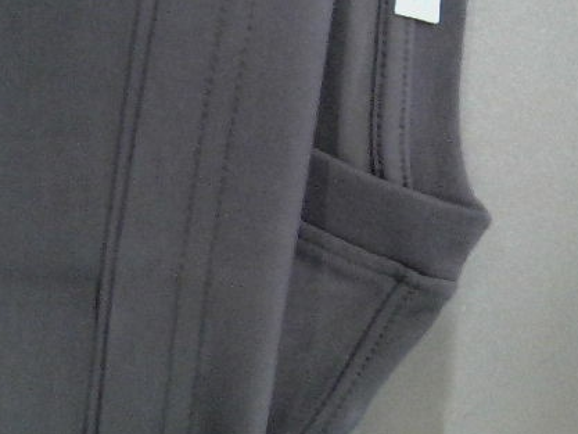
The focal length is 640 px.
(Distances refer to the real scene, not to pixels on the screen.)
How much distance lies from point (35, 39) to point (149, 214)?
44mm

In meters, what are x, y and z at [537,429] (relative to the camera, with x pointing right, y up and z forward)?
(0.067, -0.058, 0.176)

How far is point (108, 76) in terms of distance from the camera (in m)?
0.139

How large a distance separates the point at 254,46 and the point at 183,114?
2.2cm

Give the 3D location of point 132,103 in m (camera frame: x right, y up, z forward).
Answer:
(-0.035, 0.025, 0.141)

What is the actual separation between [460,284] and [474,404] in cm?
3.2

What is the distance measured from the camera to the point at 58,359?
14.2cm

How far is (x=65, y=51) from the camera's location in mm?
137

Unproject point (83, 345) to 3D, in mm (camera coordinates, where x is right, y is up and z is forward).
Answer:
(-46, -29, 143)

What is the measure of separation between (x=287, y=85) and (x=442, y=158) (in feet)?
0.142

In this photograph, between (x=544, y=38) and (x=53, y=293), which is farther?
(x=544, y=38)

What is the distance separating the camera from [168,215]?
14.4 cm

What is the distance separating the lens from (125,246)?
142 mm

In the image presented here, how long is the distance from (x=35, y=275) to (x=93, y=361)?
0.077 feet

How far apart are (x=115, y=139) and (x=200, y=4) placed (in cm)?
3.5

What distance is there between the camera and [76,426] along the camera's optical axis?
14.4cm

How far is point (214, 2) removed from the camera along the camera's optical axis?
143mm

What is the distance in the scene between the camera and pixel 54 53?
136 mm

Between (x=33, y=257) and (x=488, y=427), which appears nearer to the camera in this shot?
(x=33, y=257)

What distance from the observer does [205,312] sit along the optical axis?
0.480 ft

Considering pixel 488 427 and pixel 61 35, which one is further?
pixel 488 427
